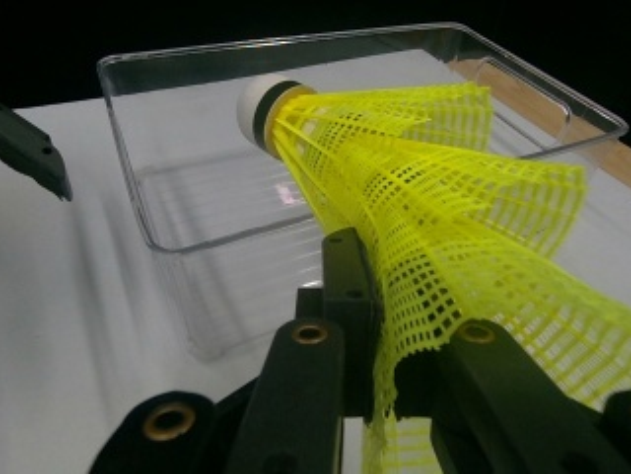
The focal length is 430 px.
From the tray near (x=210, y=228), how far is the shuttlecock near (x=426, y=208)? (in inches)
7.5
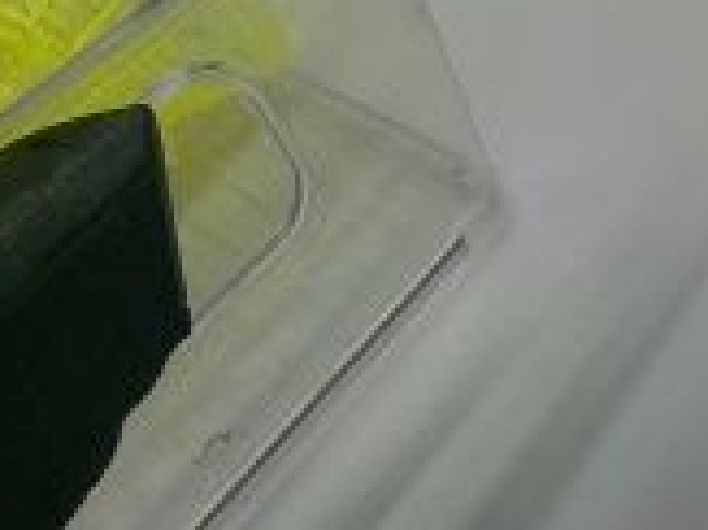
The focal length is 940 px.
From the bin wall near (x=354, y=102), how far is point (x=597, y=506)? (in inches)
2.7
